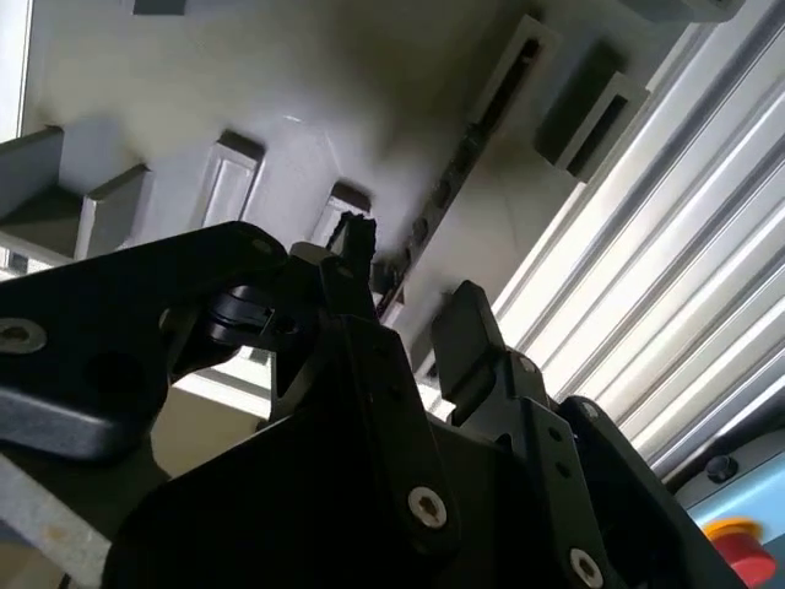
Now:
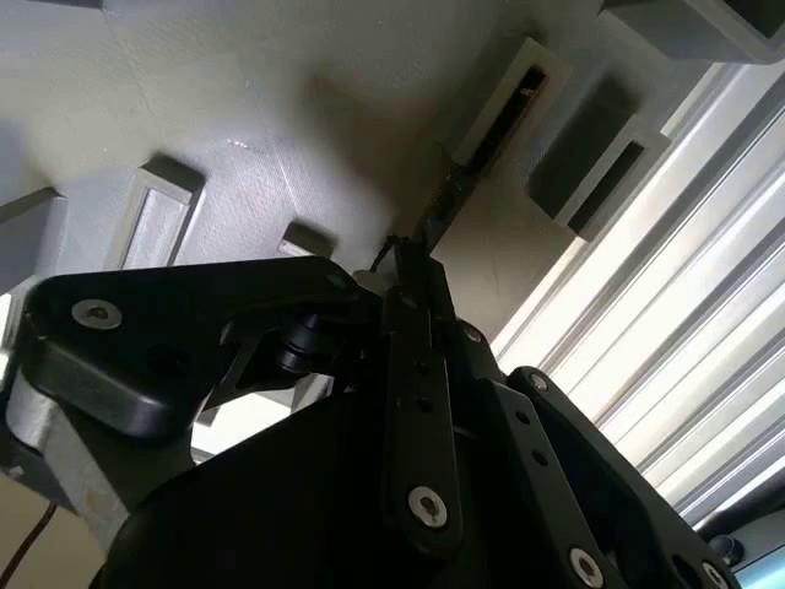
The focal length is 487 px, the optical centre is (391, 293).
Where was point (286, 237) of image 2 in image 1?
[333, 194]
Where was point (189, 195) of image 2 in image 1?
[254, 163]
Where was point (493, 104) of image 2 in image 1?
[499, 72]
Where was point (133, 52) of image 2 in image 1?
[206, 48]
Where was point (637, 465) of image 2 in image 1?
[645, 390]
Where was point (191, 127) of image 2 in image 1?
[253, 107]
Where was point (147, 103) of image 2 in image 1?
[218, 90]
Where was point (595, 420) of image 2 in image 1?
[605, 349]
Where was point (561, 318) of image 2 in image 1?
[569, 257]
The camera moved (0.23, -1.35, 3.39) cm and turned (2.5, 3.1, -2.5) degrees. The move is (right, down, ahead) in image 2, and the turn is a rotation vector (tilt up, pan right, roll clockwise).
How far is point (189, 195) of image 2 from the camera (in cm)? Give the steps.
Same point in image 1: (254, 163)
Lens distortion: small
Corrected for the turn = (254, 163) rotated by (-2.5, -3.1, 2.5) degrees = (232, 177)
Parallax in x = 232 − 189 = 43 px
Pixels from centre = 232 − 391 = -159 px
Depth = (focal length × move right − pixels from centre × move ahead) / parallax = (487 × 0.23 − (-159) × 3.39) / 43 = (112.01 − (-539.01)) / 43 = 651.02 / 43 = 15.1 cm
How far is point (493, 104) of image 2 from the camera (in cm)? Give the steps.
Same point in image 1: (499, 72)
Lens distortion: small
Corrected for the turn = (499, 72) rotated by (-2.5, -3.1, 2.5) degrees = (479, 104)
Parallax in x = 479 − 493 = -14 px
Pixels from centre = 479 − 391 = 88 px
Depth = (focal length × move right − pixels from centre × move ahead) / parallax = (487 × 0.23 − 88 × 3.39) / (-14) = (112.01 − 298.32) / (-14) = -186.31 / (-14) = 13.3 cm
